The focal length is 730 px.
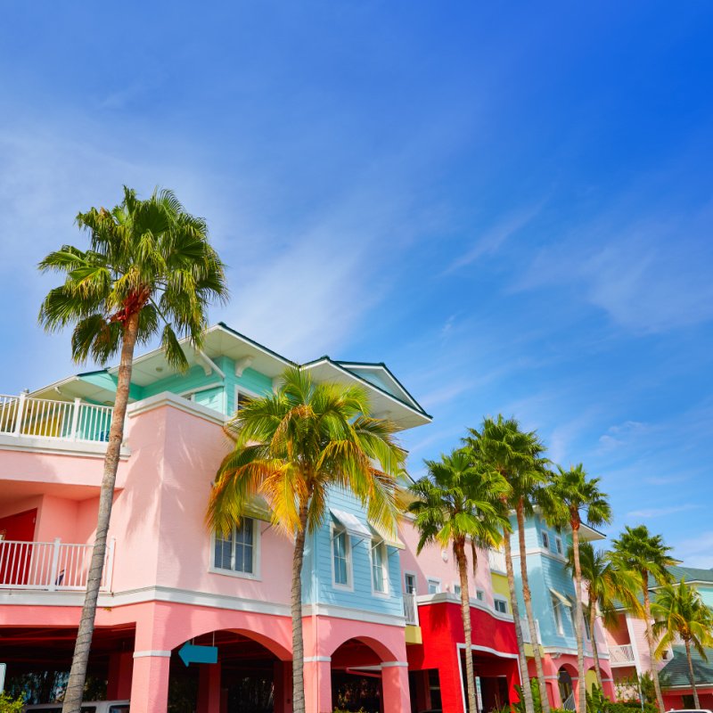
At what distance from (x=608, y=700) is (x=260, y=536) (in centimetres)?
2684

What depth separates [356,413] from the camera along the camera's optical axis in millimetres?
18781

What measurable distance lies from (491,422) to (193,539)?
1468 cm

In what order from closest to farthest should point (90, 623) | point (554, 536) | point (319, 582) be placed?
point (90, 623)
point (319, 582)
point (554, 536)

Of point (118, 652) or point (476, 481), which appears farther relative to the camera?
point (476, 481)

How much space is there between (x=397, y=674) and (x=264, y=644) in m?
6.09

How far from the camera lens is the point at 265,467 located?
17.7m

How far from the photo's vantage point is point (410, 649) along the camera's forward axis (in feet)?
85.9

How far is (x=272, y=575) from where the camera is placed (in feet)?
64.7

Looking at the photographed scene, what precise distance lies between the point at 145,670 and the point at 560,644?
95.7 ft

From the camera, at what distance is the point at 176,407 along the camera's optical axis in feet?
59.8

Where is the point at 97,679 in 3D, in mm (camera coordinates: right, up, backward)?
(-8565, -10688, -24047)

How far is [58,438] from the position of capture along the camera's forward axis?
18.0 m

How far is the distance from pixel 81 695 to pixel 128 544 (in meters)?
4.15

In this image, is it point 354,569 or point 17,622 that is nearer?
point 17,622

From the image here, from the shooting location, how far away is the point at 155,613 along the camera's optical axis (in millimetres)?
15891

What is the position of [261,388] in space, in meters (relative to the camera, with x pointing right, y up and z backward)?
(-3.15, -1.05, -24.09)

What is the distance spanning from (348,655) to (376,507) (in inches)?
434

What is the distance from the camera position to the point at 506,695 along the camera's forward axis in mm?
35281

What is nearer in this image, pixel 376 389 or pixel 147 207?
pixel 147 207

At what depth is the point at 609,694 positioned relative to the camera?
141 ft

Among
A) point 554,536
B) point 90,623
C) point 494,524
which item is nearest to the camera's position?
point 90,623

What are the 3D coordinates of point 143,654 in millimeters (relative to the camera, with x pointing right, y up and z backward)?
(-4548, -6379, -15555)
